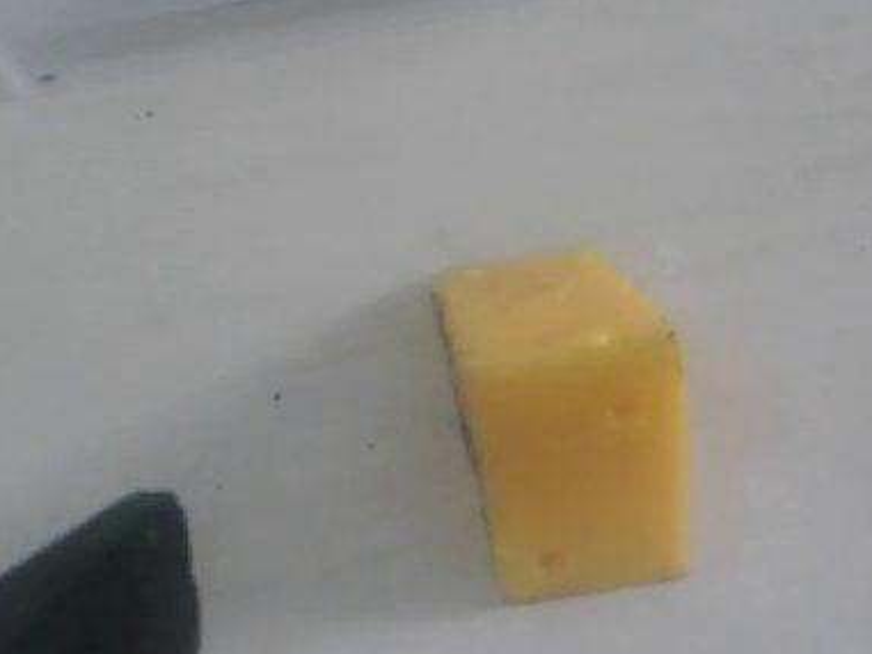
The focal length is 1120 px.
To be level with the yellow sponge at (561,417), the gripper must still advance 0.042m.
